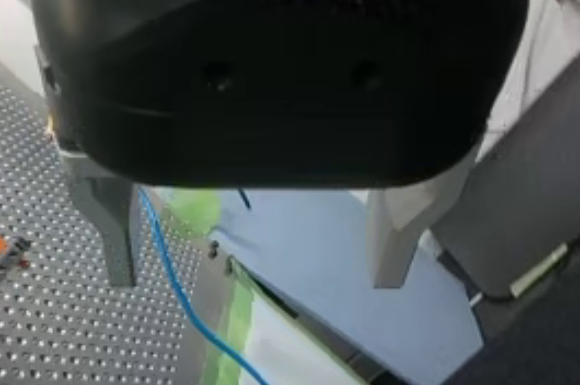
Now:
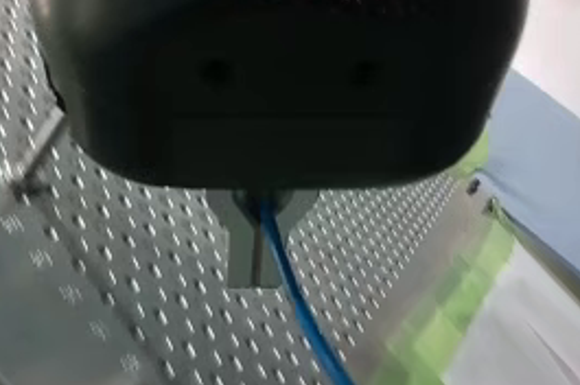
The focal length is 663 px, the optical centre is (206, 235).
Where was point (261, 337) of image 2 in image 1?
out of view
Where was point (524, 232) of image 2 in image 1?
[257, 280]
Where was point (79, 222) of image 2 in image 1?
out of view
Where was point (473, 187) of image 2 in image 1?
[213, 250]
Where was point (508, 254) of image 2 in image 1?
[251, 310]
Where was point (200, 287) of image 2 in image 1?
out of view
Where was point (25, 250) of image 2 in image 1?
out of view
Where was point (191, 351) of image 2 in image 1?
out of view
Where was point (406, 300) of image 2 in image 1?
out of view
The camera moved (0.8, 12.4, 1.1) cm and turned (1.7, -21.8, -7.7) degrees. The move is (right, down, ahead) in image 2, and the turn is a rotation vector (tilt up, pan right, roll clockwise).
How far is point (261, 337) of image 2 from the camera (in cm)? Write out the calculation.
Match in image 1: out of view, so can't triangulate
Depth: about 35.1 cm
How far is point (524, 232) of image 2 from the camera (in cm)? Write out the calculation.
Match in image 1: (257, 280)
Lens distortion: small
With the camera's turn undone = (257, 280) rotated by (-1.7, 21.8, 7.7) degrees = (523, 332)
Shift in y = 332 - 232 = 100 px
Pixels from centre = 332 - 235 = 97 px
Depth = (focal length * move down - pixels from centre * move ahead) / shift = (663 * 12.4 - 97 * 1.1) / 100 = (8221.2 - 106.7) / 100 = 8114.5 / 100 = 81.1 cm
